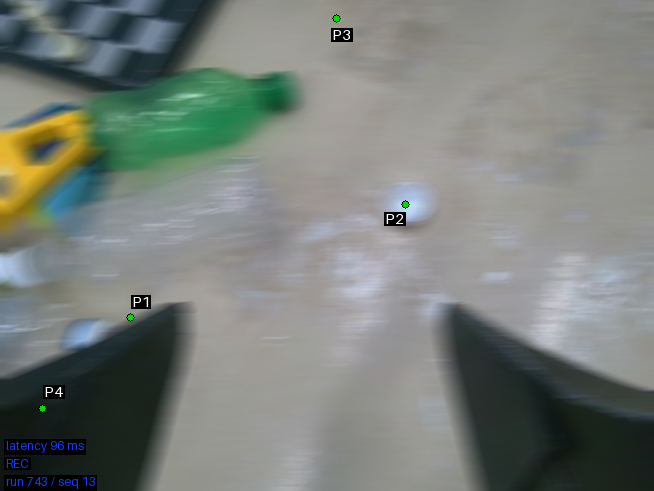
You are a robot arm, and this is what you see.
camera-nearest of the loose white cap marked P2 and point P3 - the loose white cap marked P2
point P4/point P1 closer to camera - point P4
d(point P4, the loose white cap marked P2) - 0.273 m
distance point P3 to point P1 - 0.312 m
